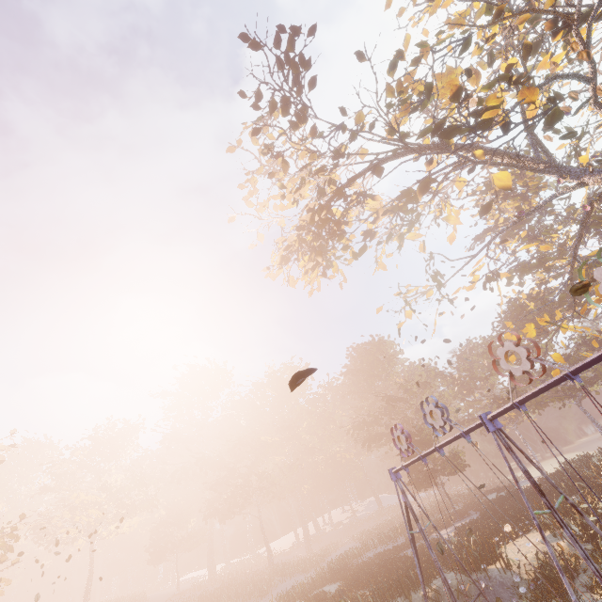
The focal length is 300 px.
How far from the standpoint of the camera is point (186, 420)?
67312 millimetres

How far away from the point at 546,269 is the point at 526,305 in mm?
9503

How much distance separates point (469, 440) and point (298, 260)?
54.5 ft

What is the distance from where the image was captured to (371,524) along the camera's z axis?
207 ft

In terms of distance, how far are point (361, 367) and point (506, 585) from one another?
40.6 m

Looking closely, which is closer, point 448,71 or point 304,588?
point 448,71

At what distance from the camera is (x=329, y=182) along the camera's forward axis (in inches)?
678

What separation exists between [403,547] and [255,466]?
102 ft

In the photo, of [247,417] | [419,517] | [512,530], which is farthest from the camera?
[247,417]

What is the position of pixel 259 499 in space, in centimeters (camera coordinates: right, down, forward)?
(-811, 3838, 5834)

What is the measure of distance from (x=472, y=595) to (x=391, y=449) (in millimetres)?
36591

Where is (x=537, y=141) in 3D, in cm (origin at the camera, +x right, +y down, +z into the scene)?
(1202, -810, 1530)

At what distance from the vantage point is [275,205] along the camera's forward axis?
797 inches

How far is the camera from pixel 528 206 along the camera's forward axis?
3594 cm

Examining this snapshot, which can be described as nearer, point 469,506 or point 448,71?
point 448,71

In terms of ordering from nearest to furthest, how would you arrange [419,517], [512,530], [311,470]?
1. [512,530]
2. [419,517]
3. [311,470]

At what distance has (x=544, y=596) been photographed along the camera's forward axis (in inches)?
458

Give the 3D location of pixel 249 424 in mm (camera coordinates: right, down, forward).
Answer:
(-10623, 25632, 62375)

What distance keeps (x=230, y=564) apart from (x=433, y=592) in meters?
74.7

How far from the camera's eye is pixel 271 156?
1931 centimetres

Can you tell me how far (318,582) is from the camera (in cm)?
3077

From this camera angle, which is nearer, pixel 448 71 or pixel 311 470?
pixel 448 71

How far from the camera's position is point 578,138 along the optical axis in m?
18.1
